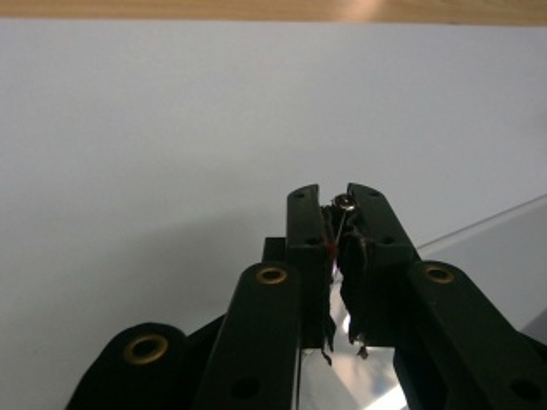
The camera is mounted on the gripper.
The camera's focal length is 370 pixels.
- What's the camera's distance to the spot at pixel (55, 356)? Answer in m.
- about 0.113 metres
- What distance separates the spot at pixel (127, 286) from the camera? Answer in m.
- about 0.128 metres
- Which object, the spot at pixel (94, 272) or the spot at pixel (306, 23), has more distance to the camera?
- the spot at pixel (306, 23)
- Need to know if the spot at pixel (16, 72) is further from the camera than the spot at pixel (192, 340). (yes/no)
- yes
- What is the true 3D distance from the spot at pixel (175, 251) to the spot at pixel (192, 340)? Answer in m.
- about 0.076 metres
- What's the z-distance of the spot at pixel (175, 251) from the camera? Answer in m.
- about 0.139 metres
